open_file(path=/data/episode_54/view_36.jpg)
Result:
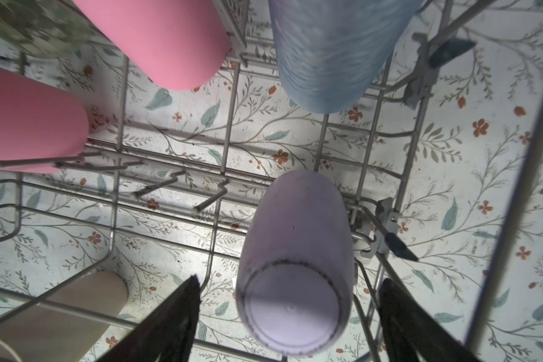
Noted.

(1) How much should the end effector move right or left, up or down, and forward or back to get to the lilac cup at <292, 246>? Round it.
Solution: right 0.00 meters, up 0.02 meters, forward 0.01 meters
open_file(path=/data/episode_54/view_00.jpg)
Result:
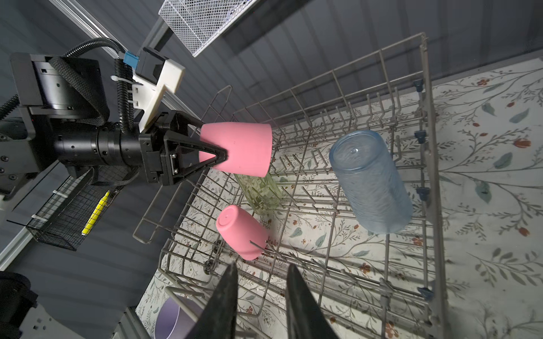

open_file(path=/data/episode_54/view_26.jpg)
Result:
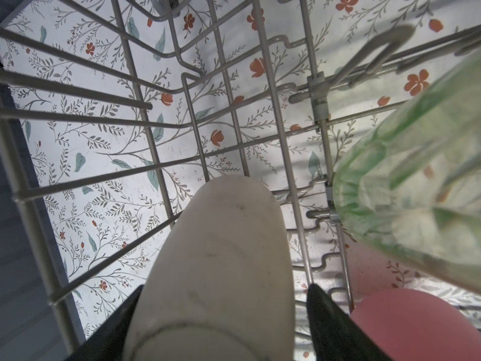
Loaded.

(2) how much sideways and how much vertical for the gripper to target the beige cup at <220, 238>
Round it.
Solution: left 0.00 meters, up 0.03 meters
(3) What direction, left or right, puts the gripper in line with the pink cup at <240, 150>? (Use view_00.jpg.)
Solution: left
